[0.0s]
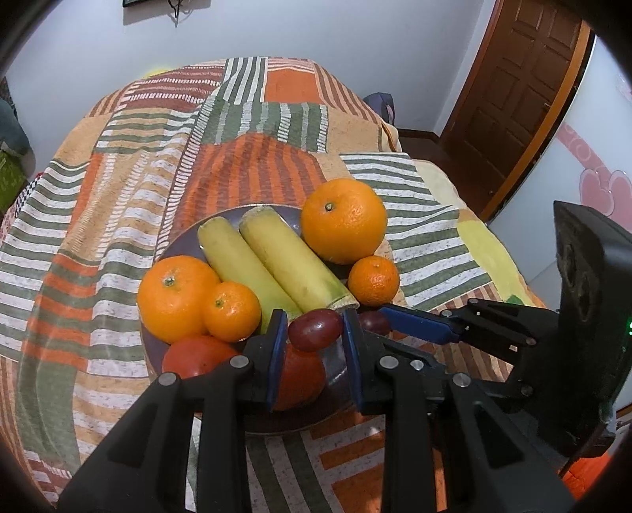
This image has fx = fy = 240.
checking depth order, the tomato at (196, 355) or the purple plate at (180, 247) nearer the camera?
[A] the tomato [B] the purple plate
[A]
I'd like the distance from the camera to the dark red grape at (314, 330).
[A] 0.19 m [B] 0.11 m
[B]
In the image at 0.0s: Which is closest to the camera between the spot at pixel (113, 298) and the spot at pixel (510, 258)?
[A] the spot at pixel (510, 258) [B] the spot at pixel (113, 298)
[B]
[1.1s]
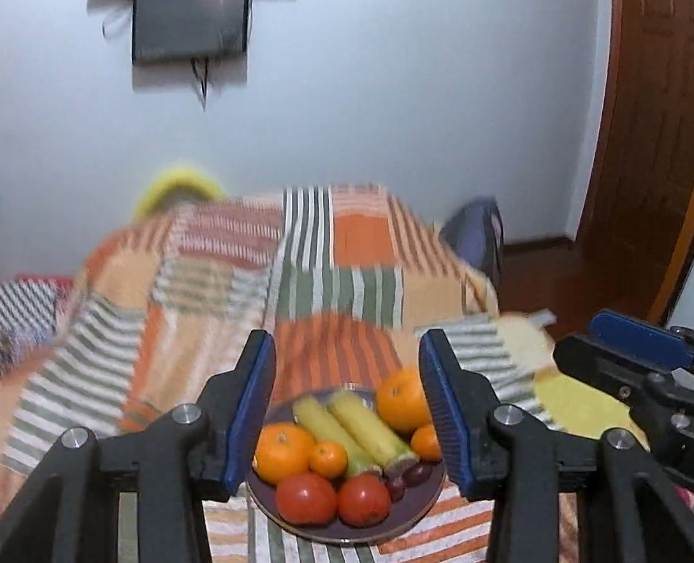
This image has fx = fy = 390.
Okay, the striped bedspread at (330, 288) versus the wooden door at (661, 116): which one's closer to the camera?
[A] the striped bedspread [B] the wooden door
[A]
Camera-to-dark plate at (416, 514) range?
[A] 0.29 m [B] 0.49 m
[A]
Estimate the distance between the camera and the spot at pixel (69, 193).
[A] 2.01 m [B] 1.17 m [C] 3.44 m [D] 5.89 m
[B]
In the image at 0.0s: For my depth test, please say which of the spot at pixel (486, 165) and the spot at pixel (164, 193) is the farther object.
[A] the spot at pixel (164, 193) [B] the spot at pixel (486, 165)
[B]
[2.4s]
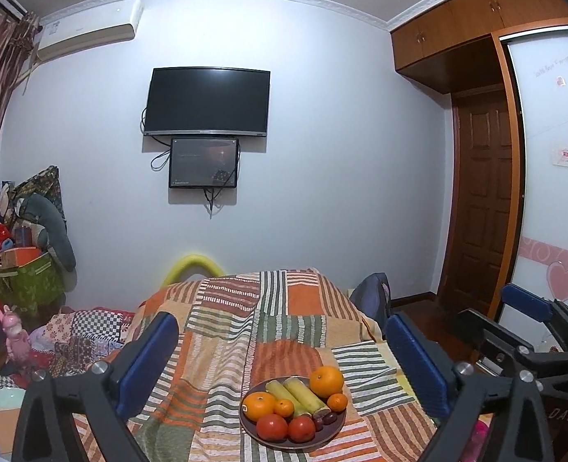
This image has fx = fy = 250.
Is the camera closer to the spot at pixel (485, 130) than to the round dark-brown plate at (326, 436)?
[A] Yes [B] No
[B]
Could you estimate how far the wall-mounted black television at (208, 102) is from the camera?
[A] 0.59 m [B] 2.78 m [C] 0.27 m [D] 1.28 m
[D]
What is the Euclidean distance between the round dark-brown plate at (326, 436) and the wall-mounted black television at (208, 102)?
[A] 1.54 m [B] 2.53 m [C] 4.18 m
[A]
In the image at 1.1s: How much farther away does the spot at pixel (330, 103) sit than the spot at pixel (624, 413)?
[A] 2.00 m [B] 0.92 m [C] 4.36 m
[B]
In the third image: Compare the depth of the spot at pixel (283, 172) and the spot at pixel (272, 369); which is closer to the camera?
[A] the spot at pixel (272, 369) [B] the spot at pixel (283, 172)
[A]
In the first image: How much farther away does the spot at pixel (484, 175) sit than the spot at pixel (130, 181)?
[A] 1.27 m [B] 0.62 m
[A]
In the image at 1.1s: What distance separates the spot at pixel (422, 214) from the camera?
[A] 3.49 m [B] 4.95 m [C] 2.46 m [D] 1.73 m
[D]
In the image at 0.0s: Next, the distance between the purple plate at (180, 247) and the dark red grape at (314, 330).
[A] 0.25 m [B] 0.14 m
[B]
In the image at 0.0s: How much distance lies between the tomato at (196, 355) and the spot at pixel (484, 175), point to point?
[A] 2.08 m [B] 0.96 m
[A]
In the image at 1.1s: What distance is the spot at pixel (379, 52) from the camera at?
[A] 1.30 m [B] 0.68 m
[A]
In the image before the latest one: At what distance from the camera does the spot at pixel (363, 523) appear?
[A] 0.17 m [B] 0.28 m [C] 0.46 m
[B]
